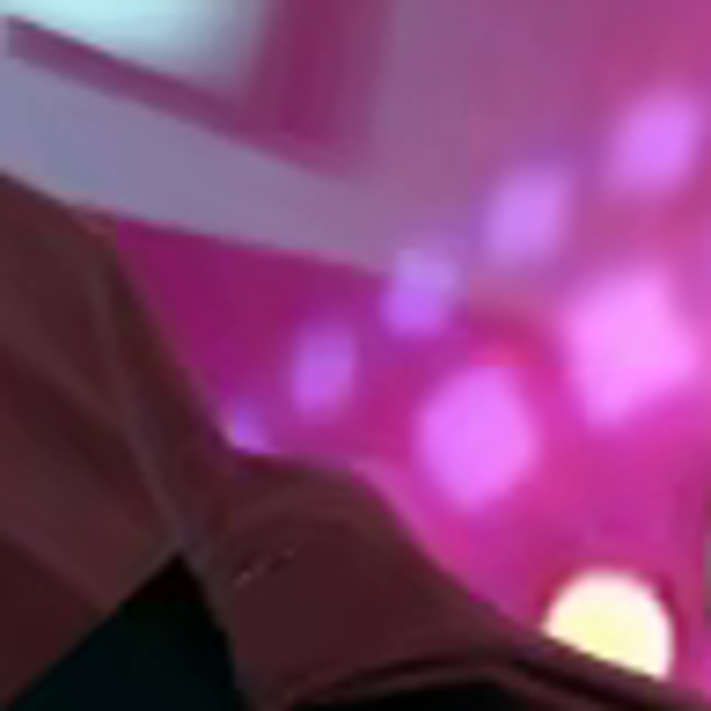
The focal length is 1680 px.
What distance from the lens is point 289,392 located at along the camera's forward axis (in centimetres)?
32.8

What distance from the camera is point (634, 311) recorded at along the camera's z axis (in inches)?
11.47

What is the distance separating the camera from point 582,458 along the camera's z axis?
292mm

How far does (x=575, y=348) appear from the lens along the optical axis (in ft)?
0.973

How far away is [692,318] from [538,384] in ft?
0.098

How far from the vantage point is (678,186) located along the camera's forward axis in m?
0.291

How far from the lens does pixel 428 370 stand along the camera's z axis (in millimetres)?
312

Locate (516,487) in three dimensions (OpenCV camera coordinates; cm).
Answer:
(2.8, 2.3, 29.7)

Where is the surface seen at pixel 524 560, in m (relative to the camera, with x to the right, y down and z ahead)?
(0.029, 0.036, 0.294)

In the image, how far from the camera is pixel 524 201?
307 millimetres

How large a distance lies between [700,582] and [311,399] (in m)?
0.085

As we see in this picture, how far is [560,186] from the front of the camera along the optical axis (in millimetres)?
304

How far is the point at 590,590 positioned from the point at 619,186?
70 millimetres

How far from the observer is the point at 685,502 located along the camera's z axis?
0.280 meters

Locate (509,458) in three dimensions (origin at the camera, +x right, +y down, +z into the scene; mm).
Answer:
(27, 18, 300)
